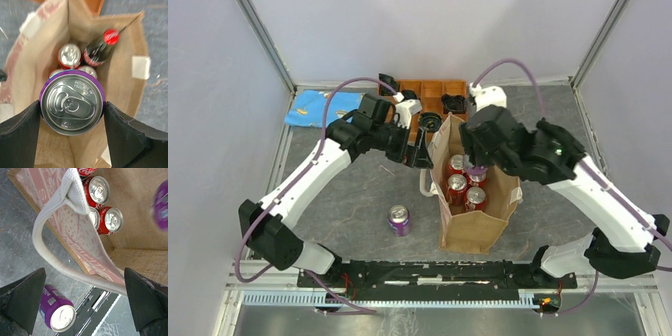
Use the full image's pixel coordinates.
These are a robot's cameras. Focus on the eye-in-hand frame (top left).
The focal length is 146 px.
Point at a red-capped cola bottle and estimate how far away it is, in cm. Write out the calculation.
Location: (102, 50)
Edge pixels: (95, 39), (109, 54)
Size in pixels = sqrt((109 - 95)^2 + (54 - 39)^2) = 21 px
Actual size ≈ 4.4 cm
Depth = focal length * actual size / size in pixels = 146 * 4.4 / 21 = 30.6 cm
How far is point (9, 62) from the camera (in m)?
0.238
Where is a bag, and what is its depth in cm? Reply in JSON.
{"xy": [123, 80], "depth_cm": 28.8}
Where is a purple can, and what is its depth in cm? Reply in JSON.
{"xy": [72, 104], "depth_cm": 13.6}
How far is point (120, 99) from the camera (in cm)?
28.7
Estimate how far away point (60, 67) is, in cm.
43.1
